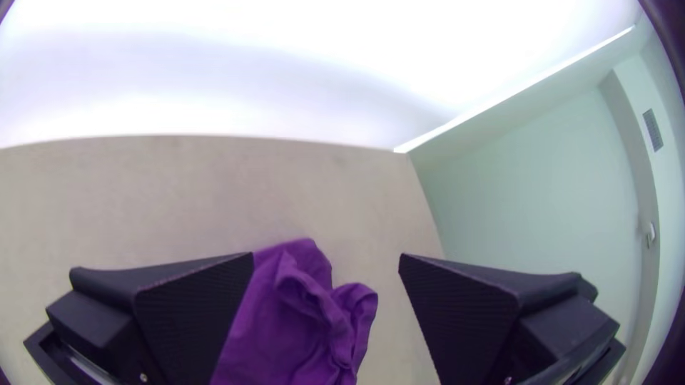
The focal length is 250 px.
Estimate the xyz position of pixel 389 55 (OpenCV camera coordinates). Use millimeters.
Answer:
(107, -236, 350)

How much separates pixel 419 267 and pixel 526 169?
1516mm

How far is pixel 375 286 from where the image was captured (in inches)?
16.03

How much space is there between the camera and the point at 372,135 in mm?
672

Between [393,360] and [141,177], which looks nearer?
[141,177]

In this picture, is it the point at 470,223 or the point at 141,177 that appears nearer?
the point at 141,177

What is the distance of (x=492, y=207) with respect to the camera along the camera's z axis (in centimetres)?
124.6

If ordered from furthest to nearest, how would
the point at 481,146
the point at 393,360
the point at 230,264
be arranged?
the point at 481,146 > the point at 393,360 > the point at 230,264

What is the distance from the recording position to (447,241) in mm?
1460

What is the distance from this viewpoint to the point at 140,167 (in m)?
0.230

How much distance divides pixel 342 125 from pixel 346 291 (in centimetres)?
39.2

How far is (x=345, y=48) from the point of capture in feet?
1.029

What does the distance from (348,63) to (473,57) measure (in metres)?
0.299

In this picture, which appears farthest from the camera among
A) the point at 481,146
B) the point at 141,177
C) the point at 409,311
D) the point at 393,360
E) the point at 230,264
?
the point at 481,146

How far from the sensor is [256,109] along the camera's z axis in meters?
0.382

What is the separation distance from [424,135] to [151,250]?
86.8cm

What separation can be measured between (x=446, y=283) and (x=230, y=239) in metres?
0.260

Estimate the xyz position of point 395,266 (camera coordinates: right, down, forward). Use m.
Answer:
(0.140, 0.138, 0.464)

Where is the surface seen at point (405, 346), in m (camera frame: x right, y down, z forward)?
(0.157, 0.293, 0.399)

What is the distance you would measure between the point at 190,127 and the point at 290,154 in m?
0.164

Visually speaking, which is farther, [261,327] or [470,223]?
[470,223]

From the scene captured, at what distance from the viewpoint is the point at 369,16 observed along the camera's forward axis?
256mm

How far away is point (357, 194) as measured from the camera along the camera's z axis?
0.466 metres
